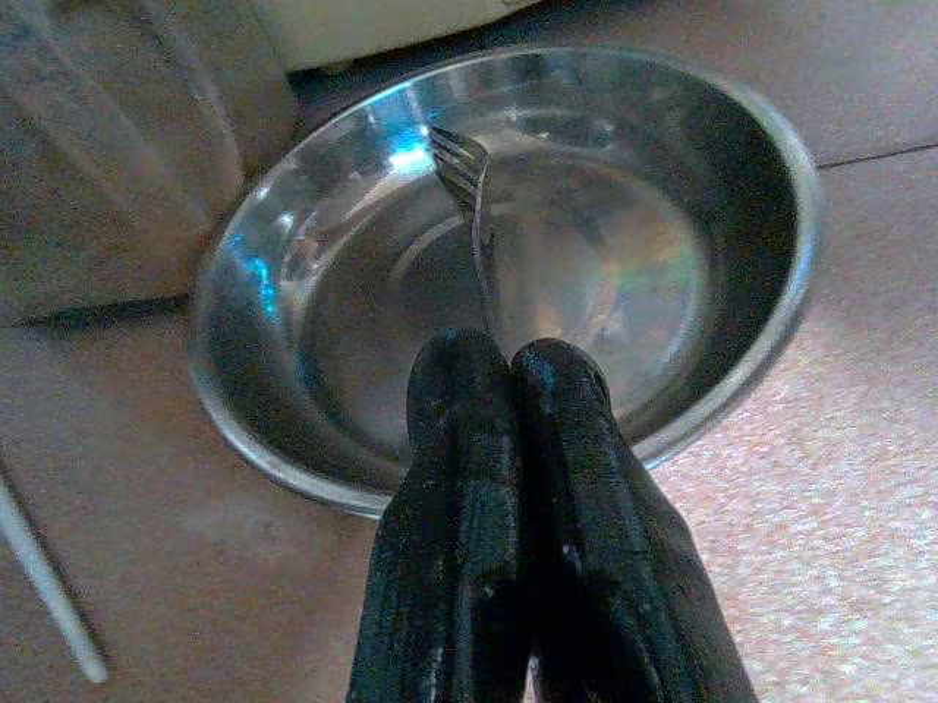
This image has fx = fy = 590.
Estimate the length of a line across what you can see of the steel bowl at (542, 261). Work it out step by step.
True size ≈ 16.2 cm
Opposite edges: (191, 331), (818, 208)
Size in pixels = √((818 - 191)² + (331 - 208)²) = 639 px
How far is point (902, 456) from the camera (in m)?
0.127
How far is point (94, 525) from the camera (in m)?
0.168
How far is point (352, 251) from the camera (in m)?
0.206
